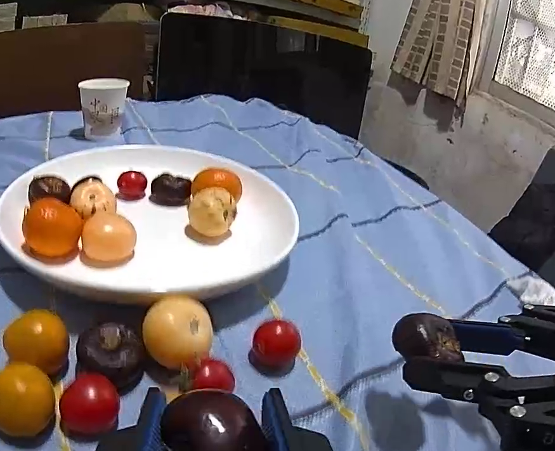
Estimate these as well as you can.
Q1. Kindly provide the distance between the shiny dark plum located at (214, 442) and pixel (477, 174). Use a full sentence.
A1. Going straight from the shiny dark plum located at (214, 442) to pixel (477, 174) covers 64.7in.

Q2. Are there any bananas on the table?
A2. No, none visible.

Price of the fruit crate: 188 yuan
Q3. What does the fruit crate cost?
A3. The fruit crate costs 188 yuan.

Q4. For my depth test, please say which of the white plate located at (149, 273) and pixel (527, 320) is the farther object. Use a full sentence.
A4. From the camera's viewpoint, the farther of the white plate located at (149, 273) and pixel (527, 320) is the white plate located at (149, 273).

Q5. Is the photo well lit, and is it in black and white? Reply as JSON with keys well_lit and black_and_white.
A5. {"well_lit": true, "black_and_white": false}

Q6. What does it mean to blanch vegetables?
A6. Boil briefly, then cool in ice water.

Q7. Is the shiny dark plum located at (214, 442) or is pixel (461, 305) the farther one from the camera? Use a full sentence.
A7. Ranking the shiny dark plum located at (214, 442) and pixel (461, 305) by depth, the farther comes out as pixel (461, 305).

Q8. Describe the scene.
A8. A table with a blue patterned cloth holds a white plate of small round fruits or vegetables in orange, red, pale and dark colours. More of them lie on the cloth in front, and two dark grippers each hold a dark round item. A paper cup stands behind the plate, with a window and curtain at the upper right.

